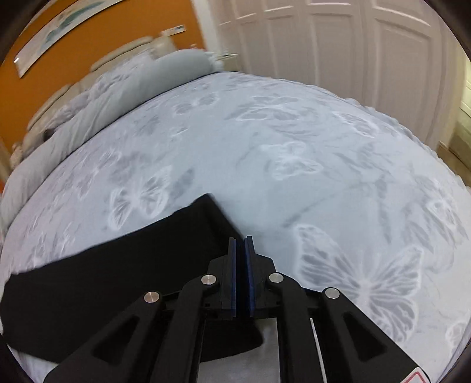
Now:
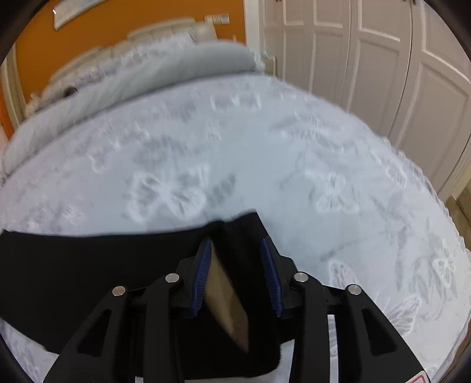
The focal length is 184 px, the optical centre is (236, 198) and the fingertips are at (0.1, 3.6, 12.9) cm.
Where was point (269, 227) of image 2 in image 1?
[226, 206]
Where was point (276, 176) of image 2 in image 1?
[232, 158]
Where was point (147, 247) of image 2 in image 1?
[121, 248]
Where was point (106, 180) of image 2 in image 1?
[89, 203]
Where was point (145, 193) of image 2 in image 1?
[120, 205]
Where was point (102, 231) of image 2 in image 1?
[89, 246]
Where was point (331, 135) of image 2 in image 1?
[288, 107]
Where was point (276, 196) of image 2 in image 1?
[232, 175]
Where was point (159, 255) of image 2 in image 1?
[130, 253]
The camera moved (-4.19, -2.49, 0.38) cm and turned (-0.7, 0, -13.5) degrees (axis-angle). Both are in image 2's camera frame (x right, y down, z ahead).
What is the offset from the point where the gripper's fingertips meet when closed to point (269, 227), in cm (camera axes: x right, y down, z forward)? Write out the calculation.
In image 1: (226, 206)
Lens distortion: small
With the camera's turn undone = (226, 206) rotated by (0.7, 0, 13.5) degrees = (225, 201)
Parallax in x = 225 - 269 = -44 px
Pixels from centre = 225 - 236 = -11 px
Depth = (focal length * move right - pixels from centre * move ahead) / parallax = (184 * (-4.19) - (-11) * 0.38) / (-44) = (-770.96 - (-4.18)) / (-44) = -766.78 / (-44) = 17.4 cm
Right of the camera = (x - centre x) * depth / focal length = (269 - 236) * 17.4 / 184 = 3.1 cm
Down from the camera = (y - centre y) * depth / focal length = (227 - 198) * 17.4 / 184 = 2.7 cm
From the fingertips = (right, down, depth) - fingertips = (3.1, 2.7, 17.4) - (0.1, 3.6, 12.9) = (3.0, -0.9, 4.5) cm
Would the fingertips close on that exact spot? no
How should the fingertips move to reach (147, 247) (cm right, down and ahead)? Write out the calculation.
In image 1: (121, 248)
Lens distortion: too large to triangulate
Estimated depth ~ 15.1 cm
Right of the camera ~ -8.3 cm
Down from the camera ~ 4.6 cm
From the fingertips = (right, down, depth) - fingertips = (-8.3, 4.6, 15.1) - (0.1, 3.6, 12.9) = (-8.4, 1.0, 2.2) cm
Would the fingertips close on that exact spot? no
